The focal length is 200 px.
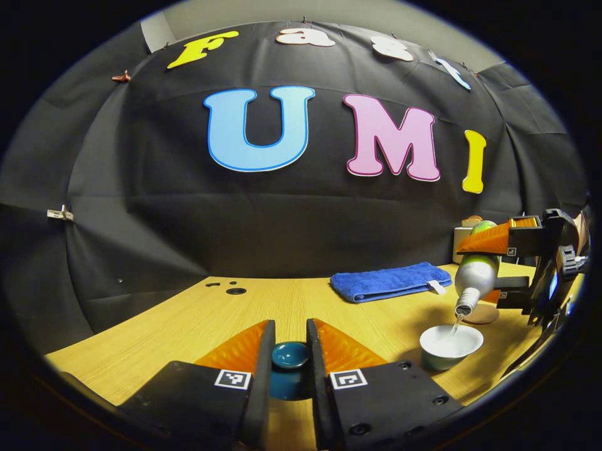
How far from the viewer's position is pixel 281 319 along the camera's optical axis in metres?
0.32

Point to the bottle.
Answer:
[476, 275]

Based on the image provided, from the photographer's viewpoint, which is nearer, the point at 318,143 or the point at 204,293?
the point at 204,293

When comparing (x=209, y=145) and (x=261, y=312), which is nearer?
(x=261, y=312)

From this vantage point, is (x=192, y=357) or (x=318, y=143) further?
(x=318, y=143)

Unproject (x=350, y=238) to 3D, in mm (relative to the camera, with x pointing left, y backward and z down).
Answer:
(-150, -594, 46)

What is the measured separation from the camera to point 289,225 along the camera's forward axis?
56.7cm

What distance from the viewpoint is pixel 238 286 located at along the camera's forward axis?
0.52m

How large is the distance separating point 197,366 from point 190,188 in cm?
55.8

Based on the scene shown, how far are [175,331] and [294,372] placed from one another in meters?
0.26

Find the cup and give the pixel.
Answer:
[449,346]

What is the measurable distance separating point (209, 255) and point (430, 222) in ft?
2.47

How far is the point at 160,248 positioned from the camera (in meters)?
0.51

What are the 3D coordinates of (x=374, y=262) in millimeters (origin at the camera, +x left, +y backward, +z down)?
(-241, -619, 135)

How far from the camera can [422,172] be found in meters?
0.56

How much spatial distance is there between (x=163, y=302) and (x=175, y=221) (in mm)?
288

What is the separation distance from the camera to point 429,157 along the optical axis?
1.795 ft

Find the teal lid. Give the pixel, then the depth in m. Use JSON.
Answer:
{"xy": [290, 356], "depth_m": 0.099}

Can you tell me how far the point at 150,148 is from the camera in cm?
45.9

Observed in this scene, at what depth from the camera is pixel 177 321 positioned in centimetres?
26.3
